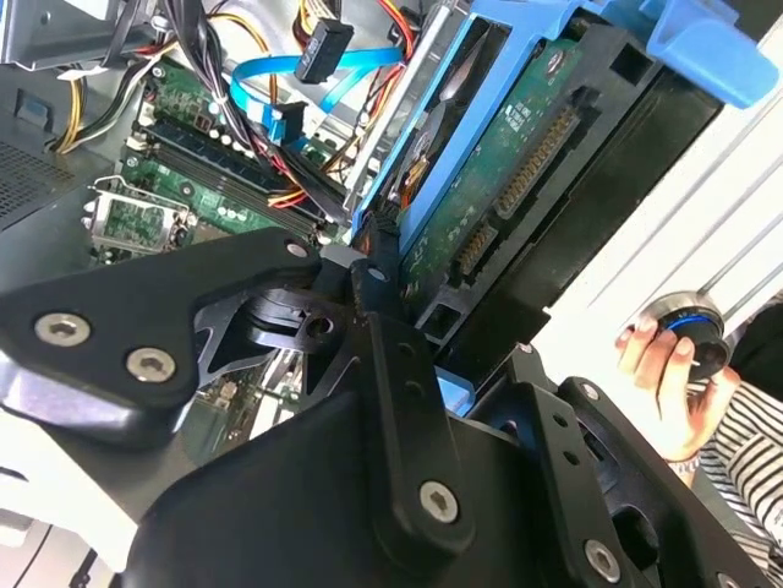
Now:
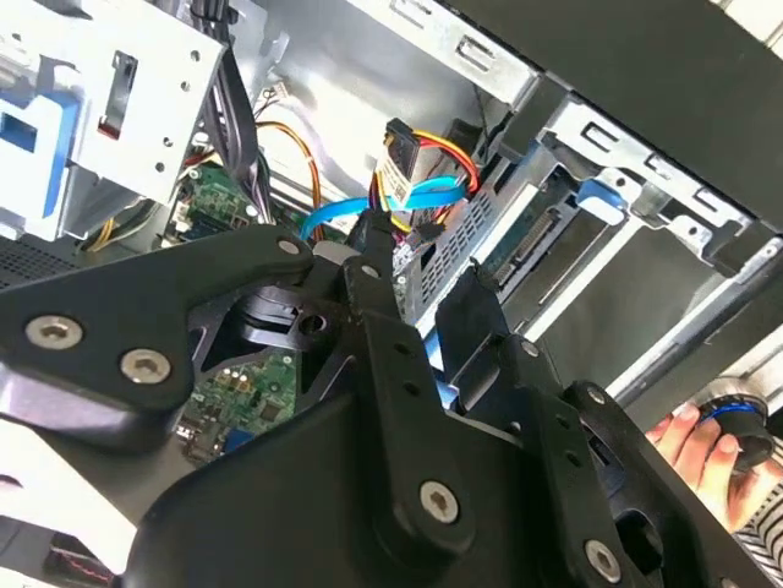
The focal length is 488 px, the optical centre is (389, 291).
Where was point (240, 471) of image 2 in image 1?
on the gripper
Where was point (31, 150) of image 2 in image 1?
out of view
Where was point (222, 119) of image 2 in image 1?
out of view
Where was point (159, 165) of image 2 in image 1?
out of view
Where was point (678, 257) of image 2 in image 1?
hidden
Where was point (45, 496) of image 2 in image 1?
on the gripper
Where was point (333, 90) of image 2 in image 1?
out of view
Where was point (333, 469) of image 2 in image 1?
on the gripper
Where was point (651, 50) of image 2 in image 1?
out of view
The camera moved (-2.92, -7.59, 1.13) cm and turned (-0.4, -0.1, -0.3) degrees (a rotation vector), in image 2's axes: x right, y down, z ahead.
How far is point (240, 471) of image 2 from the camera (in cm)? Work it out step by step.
Same point in image 1: it moves with the camera, so can't triangulate
Depth by eye ≈ 6.1 cm
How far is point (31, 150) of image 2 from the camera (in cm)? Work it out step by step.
Same point in image 1: out of view, so can't triangulate
Depth by eye ≈ 15.6 cm
